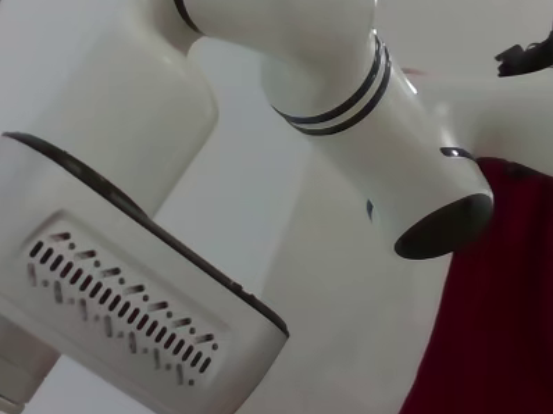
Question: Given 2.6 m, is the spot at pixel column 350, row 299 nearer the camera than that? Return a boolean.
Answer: True

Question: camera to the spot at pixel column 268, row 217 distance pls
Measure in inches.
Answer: About 37.1 in

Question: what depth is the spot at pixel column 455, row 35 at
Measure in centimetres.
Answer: About 206.8 cm

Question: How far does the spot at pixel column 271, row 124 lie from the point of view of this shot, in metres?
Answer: About 0.956 m

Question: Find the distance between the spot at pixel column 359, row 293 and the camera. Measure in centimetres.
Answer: About 190.8 cm

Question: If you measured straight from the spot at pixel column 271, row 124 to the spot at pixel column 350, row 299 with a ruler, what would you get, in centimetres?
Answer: About 101.1 cm

